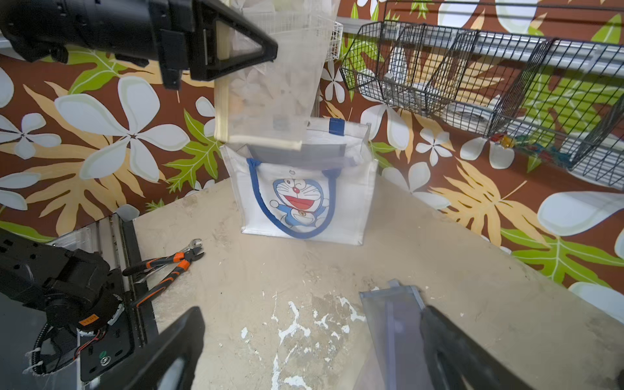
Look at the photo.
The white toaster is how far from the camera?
I don't see the white toaster anywhere in the frame.
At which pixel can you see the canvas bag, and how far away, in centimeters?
x=348, y=209, 48.8 cm
